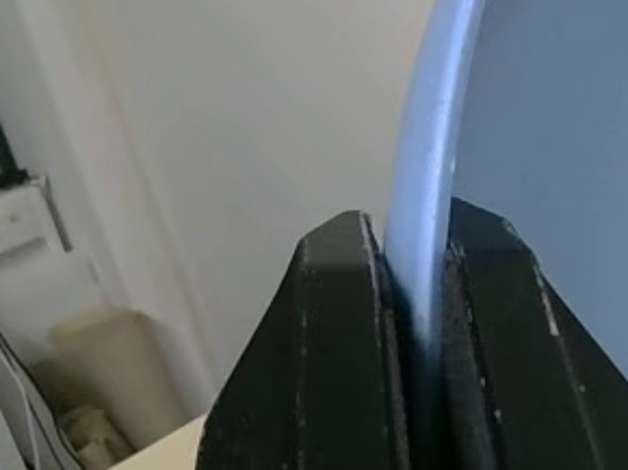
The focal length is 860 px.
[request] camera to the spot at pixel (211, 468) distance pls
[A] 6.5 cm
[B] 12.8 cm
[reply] A
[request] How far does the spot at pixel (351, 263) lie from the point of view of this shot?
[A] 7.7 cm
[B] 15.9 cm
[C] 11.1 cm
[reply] A
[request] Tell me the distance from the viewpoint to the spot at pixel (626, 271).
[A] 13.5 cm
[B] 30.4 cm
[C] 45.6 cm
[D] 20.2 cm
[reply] A
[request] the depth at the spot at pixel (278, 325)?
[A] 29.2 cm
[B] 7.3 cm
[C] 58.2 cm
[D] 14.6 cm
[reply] B
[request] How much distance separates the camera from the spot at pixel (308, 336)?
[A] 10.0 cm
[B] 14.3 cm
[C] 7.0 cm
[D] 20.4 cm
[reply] C
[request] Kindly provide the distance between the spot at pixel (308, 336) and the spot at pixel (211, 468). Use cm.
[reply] 1.3 cm
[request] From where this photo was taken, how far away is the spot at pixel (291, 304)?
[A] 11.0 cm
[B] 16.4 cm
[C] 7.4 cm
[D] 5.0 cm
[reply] C
